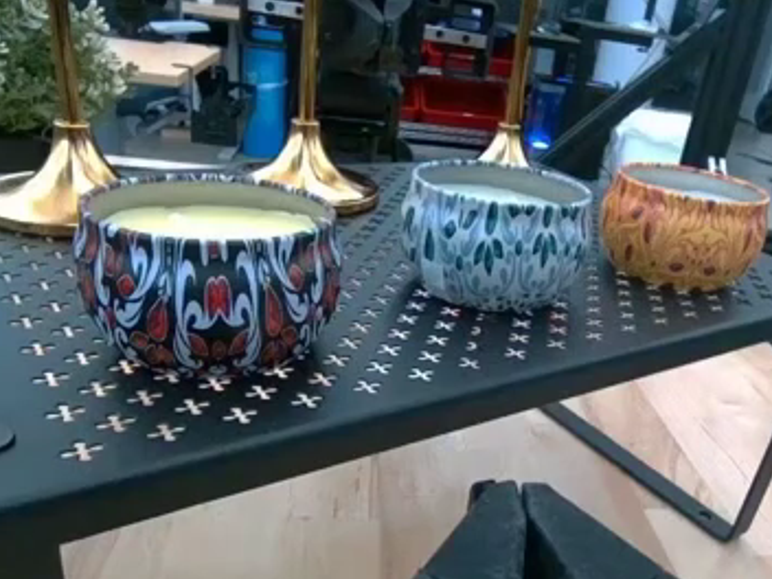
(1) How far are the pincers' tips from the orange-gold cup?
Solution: 17.4 cm.
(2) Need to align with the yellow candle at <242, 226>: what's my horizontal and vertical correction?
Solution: 6.0 cm left, 3.7 cm up.
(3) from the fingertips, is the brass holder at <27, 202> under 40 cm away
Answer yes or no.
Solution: Yes.
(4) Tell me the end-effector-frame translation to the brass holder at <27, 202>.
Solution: 15.6 cm left, 3.6 cm up, 14.7 cm forward.
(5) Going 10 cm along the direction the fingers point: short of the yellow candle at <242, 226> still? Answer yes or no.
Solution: No.
